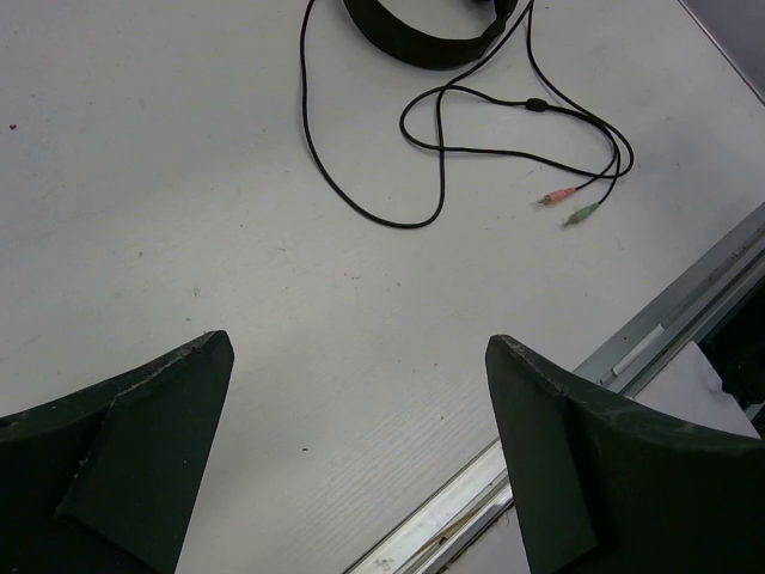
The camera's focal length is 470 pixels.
Looking at the image, how far left or right of the fingertips is the padded headband at (412,47)? Give it in centimetres. A rough figure will do.
4cm right.
Along the gripper's forward direction, how far do the fingertips have left to the padded headband at (412,47)? Give it in centimetres. A rough figure will do.
33cm.
